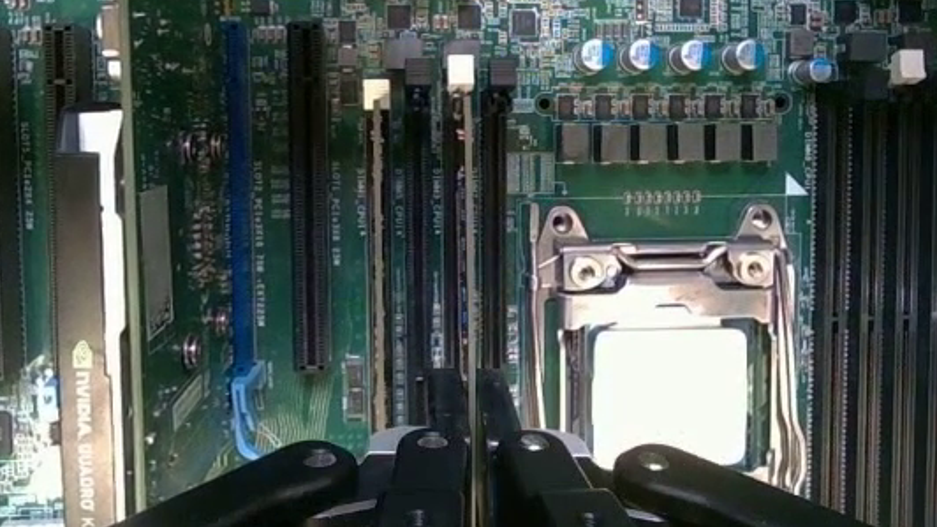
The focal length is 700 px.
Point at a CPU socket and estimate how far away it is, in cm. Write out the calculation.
Position in the image: (663, 365)
Edges: (531, 351), (796, 346)
Span in the image = sqrt((796 - 531)^2 + (351 - 346)^2) = 265 px
Real span: about 7.4 cm
Distance = focal length * real span / span in the image = 700 * 7.4 / 265 = 19.5 cm
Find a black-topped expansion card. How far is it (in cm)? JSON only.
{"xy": [90, 330], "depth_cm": 11.5}
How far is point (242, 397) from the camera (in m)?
0.18
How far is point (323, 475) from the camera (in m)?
0.10
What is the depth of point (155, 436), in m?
0.12
